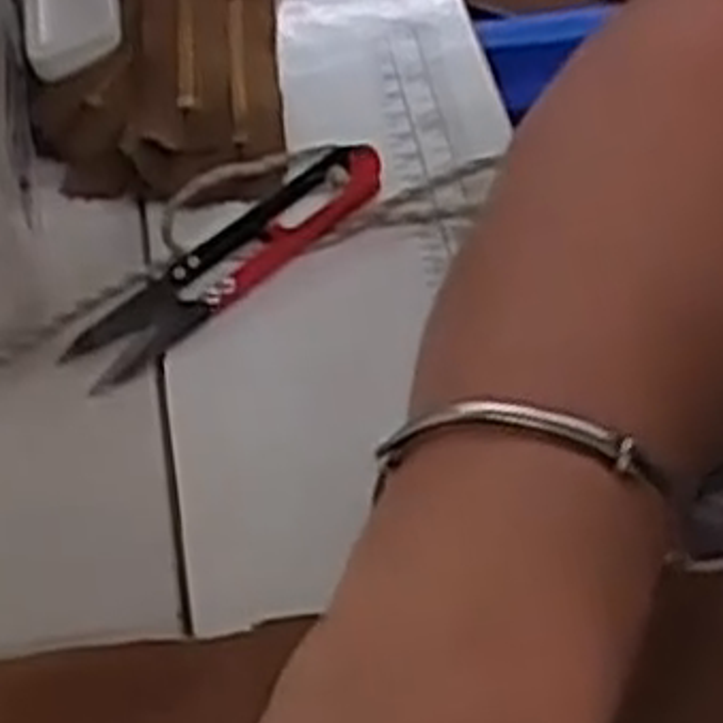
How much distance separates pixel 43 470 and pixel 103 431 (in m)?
0.018

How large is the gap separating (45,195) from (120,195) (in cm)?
2.4

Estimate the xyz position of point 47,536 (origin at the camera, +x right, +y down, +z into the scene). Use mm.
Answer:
(-75, 42, 348)

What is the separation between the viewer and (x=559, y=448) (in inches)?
11.12

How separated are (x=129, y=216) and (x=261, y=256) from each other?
0.048 meters

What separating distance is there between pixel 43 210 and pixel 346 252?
9.3cm

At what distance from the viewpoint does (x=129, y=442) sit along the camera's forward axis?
36.7cm

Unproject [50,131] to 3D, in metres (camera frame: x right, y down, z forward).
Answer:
(-0.091, -0.067, 0.433)

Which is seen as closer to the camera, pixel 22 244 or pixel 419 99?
pixel 22 244

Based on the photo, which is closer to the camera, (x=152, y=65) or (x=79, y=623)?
(x=79, y=623)

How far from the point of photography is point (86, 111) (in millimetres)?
434

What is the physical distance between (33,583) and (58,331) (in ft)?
0.255

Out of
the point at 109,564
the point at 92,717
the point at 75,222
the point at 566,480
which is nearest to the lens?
the point at 566,480

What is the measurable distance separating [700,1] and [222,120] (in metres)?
0.144

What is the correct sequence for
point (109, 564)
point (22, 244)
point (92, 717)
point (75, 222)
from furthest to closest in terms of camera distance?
point (75, 222), point (22, 244), point (109, 564), point (92, 717)

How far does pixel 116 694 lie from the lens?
0.313m

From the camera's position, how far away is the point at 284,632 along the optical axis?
12.73 inches

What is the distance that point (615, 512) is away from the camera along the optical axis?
275mm

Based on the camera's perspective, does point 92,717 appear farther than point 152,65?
No

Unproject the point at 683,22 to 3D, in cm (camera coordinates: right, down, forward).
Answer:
(7.4, -7.8, 35.3)

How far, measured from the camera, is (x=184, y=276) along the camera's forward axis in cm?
39.9

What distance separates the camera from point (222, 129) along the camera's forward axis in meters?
0.431

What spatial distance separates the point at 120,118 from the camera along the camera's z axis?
0.436 meters
